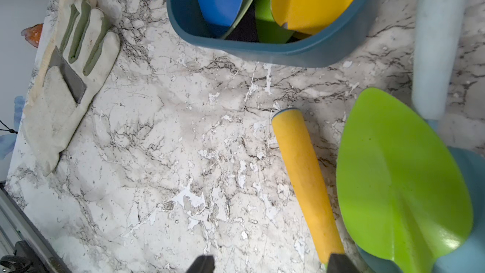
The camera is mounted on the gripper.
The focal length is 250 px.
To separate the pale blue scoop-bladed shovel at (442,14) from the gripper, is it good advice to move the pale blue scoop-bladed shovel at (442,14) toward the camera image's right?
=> yes
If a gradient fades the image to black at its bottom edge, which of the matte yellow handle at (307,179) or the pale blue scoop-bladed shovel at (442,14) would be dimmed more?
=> the matte yellow handle
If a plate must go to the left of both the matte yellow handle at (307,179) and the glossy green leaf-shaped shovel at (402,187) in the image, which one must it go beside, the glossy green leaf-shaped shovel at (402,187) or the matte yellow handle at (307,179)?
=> the matte yellow handle
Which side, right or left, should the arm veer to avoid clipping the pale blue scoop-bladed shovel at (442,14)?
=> left
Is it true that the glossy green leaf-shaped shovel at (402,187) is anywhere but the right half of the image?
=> no
